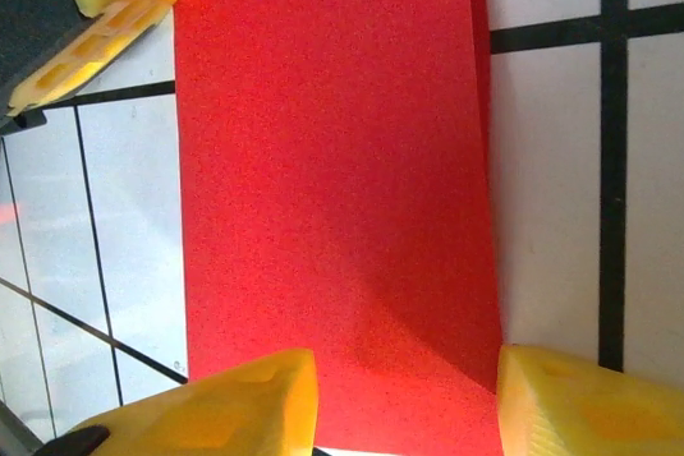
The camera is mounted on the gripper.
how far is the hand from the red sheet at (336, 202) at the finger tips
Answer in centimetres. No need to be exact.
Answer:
4
